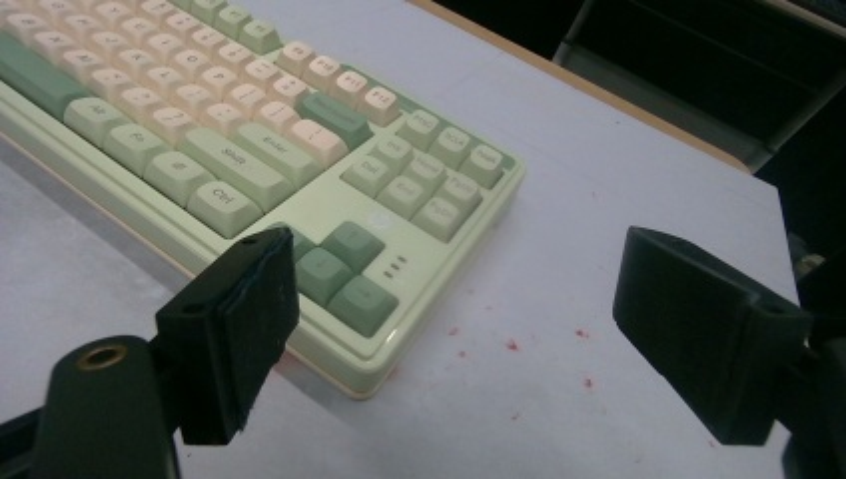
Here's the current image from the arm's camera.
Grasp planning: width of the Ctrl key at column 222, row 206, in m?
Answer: approximately 0.016 m
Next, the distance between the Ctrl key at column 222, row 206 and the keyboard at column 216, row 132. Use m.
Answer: approximately 0.051 m
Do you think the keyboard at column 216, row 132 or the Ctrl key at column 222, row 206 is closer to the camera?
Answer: the Ctrl key
